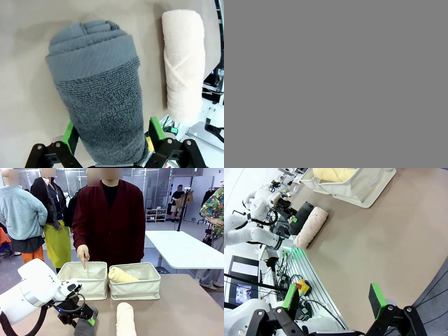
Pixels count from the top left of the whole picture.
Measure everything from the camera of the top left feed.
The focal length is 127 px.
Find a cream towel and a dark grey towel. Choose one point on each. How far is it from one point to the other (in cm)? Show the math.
Cream towel: pixel (183, 62), depth ≈ 18.0 cm
Dark grey towel: pixel (101, 98), depth ≈ 9.5 cm
Gap across the image ≈ 13.2 cm
Depth gap = 18.0 - 9.5 = 8.5 cm
Total distance = √(gap across the image² + depth gap²) = √(13.2² + 8.5²) = 15.7 cm
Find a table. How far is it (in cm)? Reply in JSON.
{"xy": [21, 69], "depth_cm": 11.5}
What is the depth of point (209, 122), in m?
0.457
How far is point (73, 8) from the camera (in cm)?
12.7
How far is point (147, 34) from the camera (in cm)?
19.3
